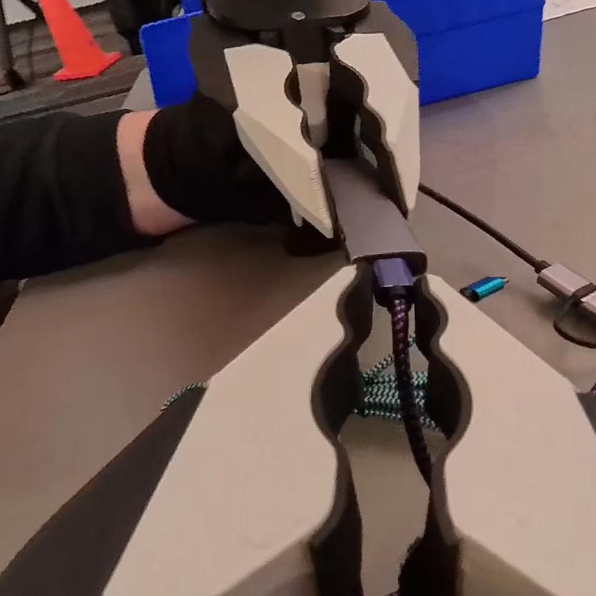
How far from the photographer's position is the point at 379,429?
0.224 meters

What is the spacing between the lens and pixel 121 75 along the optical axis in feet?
11.739

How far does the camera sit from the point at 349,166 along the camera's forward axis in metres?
0.221

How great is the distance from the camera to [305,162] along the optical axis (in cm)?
20.1

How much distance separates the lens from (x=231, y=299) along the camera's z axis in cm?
32.4

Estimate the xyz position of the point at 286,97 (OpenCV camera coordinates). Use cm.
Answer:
(-0.1, -7.5, 22.5)

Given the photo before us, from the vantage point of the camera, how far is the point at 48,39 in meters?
4.539

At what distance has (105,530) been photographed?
74 millimetres

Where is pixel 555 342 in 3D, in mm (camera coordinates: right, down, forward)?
(111, 19, 229)

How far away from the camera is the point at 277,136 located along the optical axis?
210 millimetres

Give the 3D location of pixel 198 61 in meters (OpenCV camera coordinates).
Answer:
(-0.036, -0.093, 0.245)

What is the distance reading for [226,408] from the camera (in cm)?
9.2
